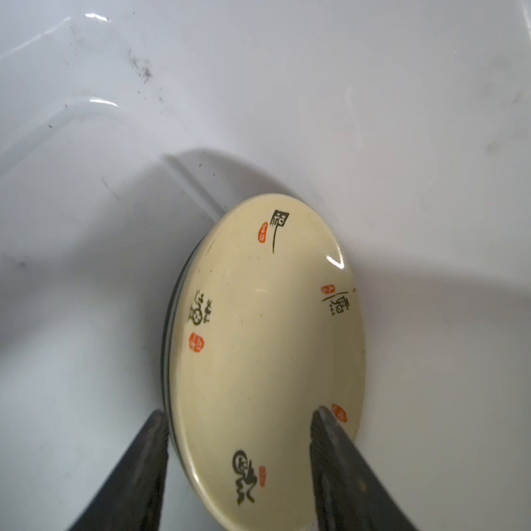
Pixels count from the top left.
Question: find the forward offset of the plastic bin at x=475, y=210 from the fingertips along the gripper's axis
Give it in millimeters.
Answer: 86 mm

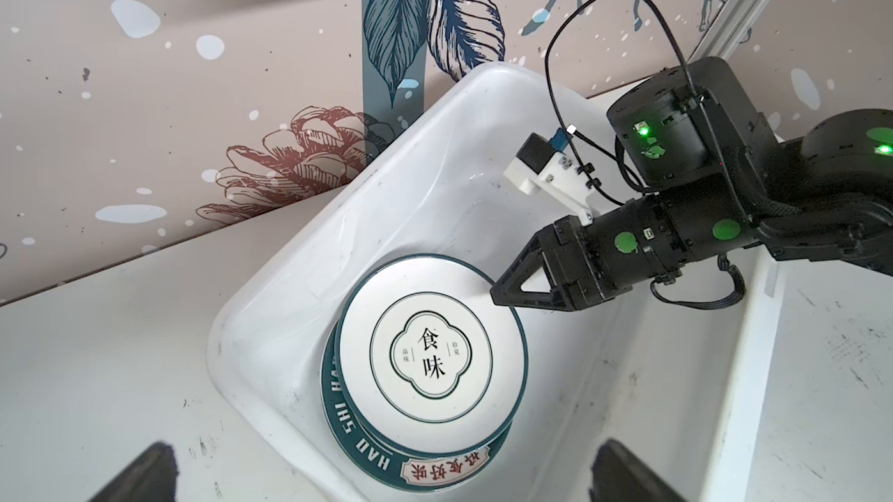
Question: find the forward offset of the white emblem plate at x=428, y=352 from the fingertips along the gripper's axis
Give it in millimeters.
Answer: 256 mm

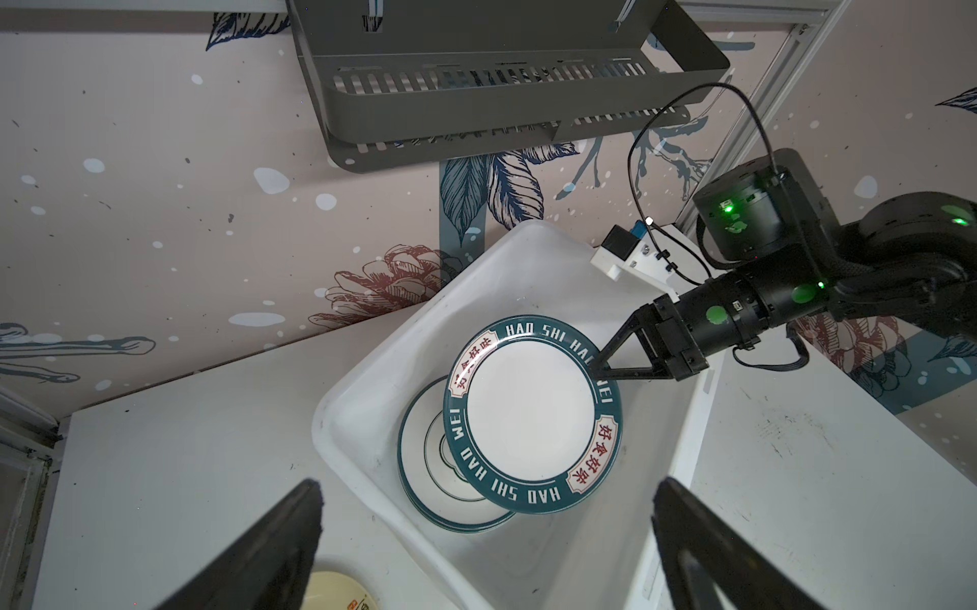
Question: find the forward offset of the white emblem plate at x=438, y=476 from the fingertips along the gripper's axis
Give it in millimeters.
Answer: 222 mm

